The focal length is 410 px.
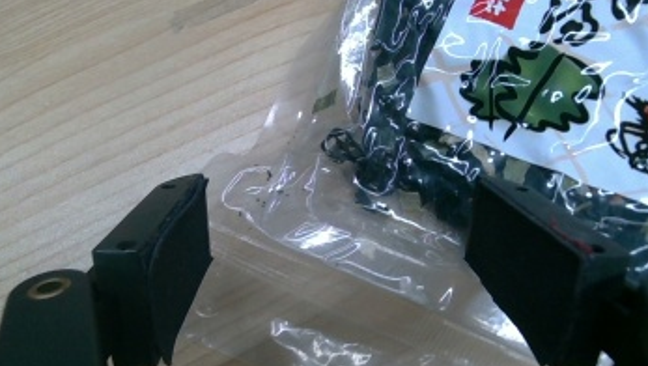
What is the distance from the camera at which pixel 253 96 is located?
0.14m

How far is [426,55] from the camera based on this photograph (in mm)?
120

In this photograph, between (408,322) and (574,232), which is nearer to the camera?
(574,232)

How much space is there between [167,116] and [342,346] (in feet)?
0.29

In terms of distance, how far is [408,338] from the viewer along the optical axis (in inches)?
4.39

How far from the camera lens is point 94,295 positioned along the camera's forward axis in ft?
0.19

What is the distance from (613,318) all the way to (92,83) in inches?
5.96

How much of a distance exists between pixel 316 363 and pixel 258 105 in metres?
0.08

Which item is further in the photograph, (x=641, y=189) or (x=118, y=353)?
(x=641, y=189)

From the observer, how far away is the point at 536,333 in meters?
0.08

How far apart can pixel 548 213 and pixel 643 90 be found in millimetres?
64

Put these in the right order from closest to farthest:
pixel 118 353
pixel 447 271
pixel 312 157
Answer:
pixel 118 353
pixel 447 271
pixel 312 157

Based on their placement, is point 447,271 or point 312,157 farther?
point 312,157

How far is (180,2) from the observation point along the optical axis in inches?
5.79

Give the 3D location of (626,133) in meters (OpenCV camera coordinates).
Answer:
(0.081, -0.013, 0.113)

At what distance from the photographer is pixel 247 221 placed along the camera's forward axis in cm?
12.0

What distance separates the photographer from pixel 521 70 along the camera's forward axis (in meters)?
0.12

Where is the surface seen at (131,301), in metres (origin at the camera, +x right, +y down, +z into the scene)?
(-0.030, 0.019, 0.062)

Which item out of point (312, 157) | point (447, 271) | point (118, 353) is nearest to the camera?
point (118, 353)

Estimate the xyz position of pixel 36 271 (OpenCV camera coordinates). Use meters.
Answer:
(-0.082, 0.025, 0.110)

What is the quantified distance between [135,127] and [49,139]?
2.7 cm

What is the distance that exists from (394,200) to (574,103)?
2.18 inches

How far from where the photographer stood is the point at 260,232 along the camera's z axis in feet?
0.39
